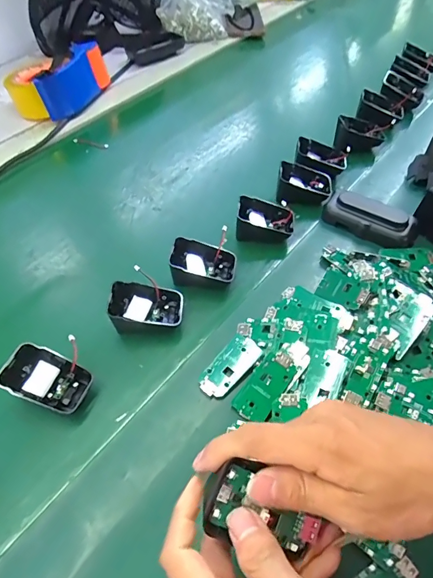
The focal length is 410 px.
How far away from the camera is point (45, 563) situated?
28.0 centimetres

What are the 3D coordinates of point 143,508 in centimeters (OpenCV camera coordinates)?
(-5.5, 16.6, 30.2)

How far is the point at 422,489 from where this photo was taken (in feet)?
0.654

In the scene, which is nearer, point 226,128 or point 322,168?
point 322,168

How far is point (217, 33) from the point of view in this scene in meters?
0.830

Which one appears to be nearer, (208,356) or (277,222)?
(208,356)

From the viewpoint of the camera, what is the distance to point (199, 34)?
81.6 cm

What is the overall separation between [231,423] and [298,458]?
0.435 feet

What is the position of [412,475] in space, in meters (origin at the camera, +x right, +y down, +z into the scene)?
(0.101, 0.096, 0.200)

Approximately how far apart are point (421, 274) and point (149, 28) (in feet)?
2.518

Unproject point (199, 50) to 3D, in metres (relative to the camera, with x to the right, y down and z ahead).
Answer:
(-0.033, -0.470, 0.822)

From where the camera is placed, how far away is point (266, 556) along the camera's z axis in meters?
0.198

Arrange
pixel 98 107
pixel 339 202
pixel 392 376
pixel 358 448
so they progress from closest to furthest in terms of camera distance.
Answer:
pixel 358 448
pixel 392 376
pixel 339 202
pixel 98 107

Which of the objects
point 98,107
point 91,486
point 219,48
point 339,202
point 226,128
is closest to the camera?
point 91,486

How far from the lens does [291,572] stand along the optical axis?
0.191m

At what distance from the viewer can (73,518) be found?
297 millimetres

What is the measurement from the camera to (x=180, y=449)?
12.91 inches

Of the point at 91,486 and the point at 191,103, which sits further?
the point at 191,103

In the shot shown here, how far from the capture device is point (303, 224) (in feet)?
1.713

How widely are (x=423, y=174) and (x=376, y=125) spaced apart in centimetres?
12.5

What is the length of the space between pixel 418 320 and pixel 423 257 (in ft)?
0.380

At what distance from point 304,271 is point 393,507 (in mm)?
273

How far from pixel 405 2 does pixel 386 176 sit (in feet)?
2.669
